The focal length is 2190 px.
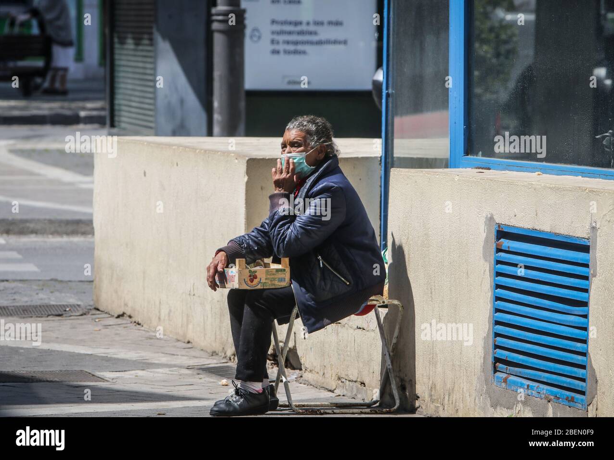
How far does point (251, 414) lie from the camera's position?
10.1 metres

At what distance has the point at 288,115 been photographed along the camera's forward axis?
1042 inches

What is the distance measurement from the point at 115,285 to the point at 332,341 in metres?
4.85

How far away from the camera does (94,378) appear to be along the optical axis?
12.2m

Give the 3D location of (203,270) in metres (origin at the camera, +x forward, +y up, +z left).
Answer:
(13.54, -0.25, 0.64)

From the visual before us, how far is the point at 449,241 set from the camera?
1004 cm

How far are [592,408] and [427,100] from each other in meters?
3.72

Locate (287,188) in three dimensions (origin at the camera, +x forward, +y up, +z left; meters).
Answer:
(10.19, 0.19, 0.09)

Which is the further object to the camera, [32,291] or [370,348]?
[32,291]

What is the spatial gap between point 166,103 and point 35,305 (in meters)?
10.5

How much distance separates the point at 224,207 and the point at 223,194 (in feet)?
0.29

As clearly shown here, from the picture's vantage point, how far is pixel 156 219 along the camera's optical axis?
14.8 m

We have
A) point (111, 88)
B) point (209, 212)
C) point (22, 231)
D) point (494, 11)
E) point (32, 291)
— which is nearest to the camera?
point (494, 11)

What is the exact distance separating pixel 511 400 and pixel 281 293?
4.10ft

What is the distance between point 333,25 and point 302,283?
16.8 metres

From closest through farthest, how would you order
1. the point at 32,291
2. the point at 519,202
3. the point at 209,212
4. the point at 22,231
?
the point at 519,202 < the point at 209,212 < the point at 32,291 < the point at 22,231

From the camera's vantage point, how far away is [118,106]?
3009cm

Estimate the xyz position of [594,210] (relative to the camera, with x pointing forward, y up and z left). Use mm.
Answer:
(8579, 76, -1124)

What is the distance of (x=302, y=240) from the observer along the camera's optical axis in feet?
32.2

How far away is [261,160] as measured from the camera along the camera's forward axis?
12.5 metres

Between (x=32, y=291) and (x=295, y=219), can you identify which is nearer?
(x=295, y=219)
